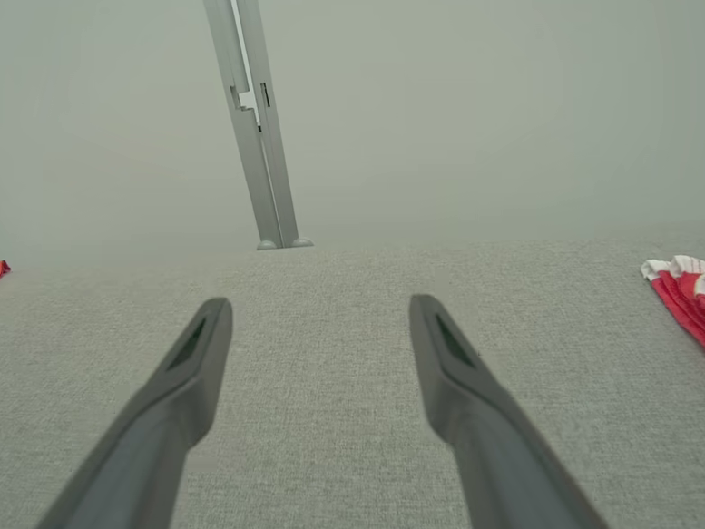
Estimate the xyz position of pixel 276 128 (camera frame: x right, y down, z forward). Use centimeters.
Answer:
(-12.1, -21.7, 71.0)

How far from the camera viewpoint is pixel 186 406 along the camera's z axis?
3.09 inches

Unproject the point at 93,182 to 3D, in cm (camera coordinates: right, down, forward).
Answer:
(-47.1, -15.0, 77.3)

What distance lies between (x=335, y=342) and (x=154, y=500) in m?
0.246

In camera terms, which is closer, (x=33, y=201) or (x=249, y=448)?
(x=249, y=448)

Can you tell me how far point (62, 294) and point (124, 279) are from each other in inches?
2.48

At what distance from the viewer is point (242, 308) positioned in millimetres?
359

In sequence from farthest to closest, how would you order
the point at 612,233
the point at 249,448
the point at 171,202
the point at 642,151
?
the point at 171,202, the point at 642,151, the point at 612,233, the point at 249,448

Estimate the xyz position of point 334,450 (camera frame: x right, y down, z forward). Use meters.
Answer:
(-0.009, 0.097, 0.233)

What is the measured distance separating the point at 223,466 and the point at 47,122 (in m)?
0.765

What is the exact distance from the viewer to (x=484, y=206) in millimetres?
743

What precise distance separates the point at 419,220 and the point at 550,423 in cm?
54.7

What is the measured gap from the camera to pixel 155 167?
0.752m

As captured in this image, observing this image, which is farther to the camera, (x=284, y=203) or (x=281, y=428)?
(x=284, y=203)

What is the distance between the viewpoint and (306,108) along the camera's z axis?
2.266 ft

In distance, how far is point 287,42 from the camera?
64.8 cm

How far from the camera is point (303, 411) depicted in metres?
0.257

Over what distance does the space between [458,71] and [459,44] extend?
0.111 ft

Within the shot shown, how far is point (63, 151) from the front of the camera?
2.455ft

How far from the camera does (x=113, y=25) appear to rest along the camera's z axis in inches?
25.53

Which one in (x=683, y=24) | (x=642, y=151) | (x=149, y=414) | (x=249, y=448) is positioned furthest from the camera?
(x=642, y=151)

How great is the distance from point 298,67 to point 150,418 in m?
0.674

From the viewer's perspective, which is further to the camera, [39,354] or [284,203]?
[284,203]
